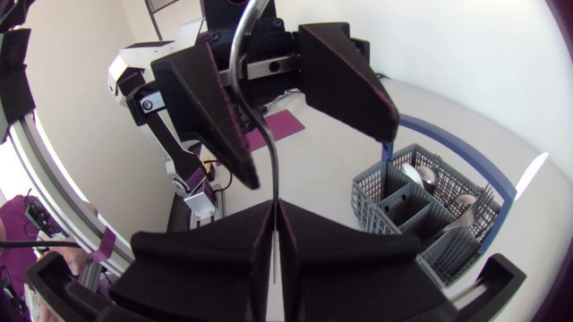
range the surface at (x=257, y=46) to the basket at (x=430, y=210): 29.0 cm
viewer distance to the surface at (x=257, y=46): 10.9 cm
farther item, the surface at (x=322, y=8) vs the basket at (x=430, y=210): the surface at (x=322, y=8)
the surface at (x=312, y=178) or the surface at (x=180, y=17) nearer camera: the surface at (x=312, y=178)
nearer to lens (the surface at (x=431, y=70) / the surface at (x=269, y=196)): the surface at (x=269, y=196)
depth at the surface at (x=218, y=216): 43.9 cm
